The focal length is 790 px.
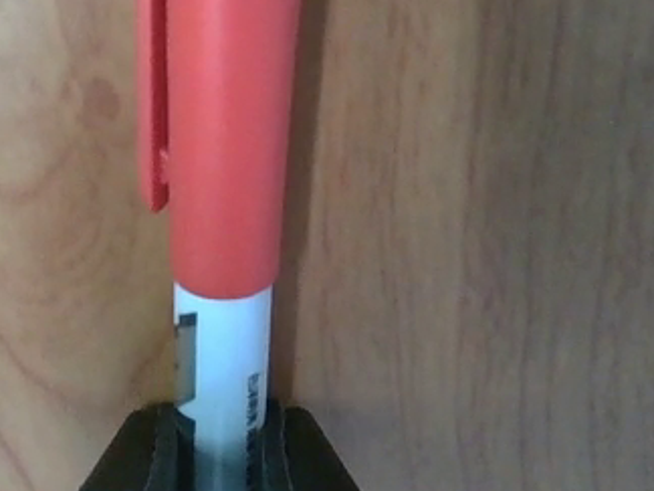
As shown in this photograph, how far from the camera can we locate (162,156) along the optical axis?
0.078 metres

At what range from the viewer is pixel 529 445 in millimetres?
109

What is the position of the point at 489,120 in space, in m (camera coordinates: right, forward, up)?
(0.017, 0.085, 0.013)

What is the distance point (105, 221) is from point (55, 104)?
14mm

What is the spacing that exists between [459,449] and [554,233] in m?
0.032

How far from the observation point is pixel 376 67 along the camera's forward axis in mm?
80

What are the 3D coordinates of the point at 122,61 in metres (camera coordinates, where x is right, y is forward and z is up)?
(-0.020, 0.075, 0.018)

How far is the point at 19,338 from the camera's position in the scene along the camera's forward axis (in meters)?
0.087

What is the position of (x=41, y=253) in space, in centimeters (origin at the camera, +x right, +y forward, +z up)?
(-3.1, 8.3, -0.1)

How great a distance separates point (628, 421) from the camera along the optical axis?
109 millimetres

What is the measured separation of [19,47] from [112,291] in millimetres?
29

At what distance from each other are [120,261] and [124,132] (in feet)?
0.050

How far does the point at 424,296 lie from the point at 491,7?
33 millimetres

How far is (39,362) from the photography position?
8.9 cm

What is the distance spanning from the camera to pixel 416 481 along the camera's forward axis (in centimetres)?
10.8

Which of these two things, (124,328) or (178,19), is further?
(124,328)

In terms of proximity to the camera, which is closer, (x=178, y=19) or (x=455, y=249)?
(x=178, y=19)

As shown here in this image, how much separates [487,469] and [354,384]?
0.024 meters

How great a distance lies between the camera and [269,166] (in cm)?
7.4

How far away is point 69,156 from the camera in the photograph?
78mm
